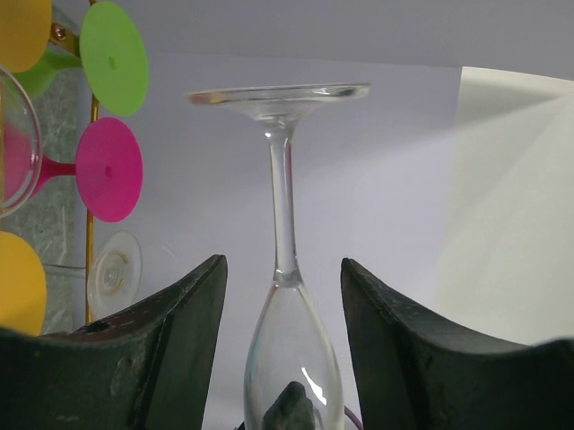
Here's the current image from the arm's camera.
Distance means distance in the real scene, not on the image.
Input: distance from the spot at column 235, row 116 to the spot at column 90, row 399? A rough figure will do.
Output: roughly 81 cm
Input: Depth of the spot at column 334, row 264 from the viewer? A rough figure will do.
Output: roughly 87 cm
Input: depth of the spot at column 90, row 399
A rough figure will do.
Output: roughly 5 cm
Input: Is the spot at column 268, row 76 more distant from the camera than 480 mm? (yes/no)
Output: yes
